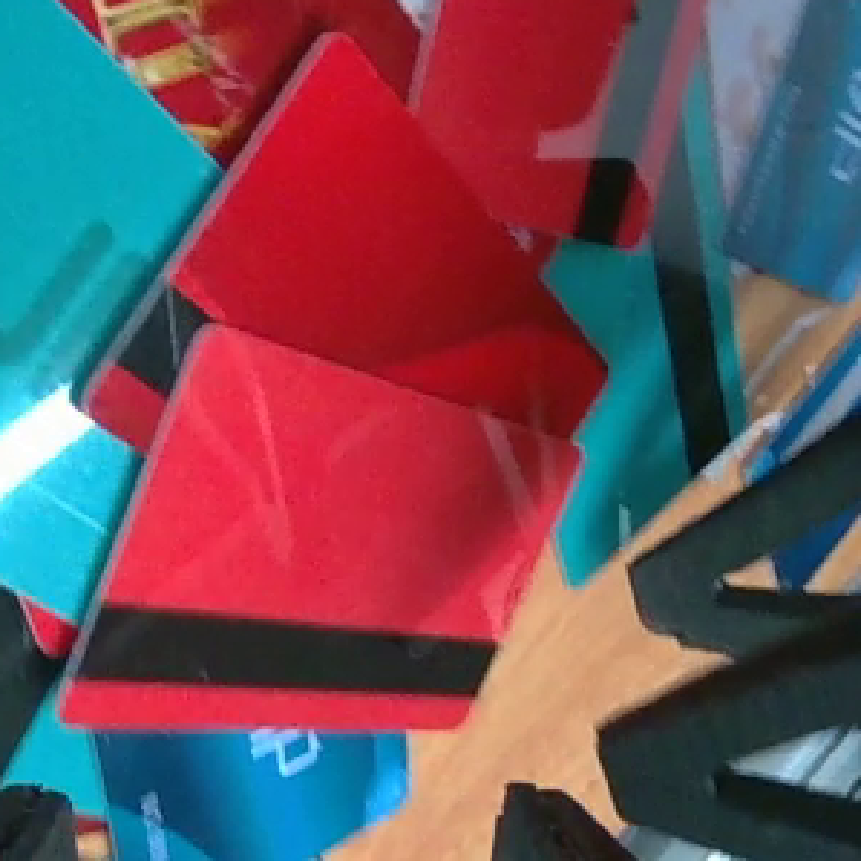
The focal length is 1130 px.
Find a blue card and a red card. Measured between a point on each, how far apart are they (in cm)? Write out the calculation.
Blue card: at (217, 816), depth ≈ 16.9 cm
Red card: at (332, 531), depth ≈ 15.8 cm
Offset across the image ≈ 4.7 cm
Depth offset = 16.9 - 15.8 = 1.1 cm
Straight-line distance = √(offset across the image² + depth offset²) = √(4.7² + 1.1²) = 4.8 cm
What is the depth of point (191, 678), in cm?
15.3
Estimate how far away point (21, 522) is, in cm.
13.1
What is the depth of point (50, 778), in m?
0.149
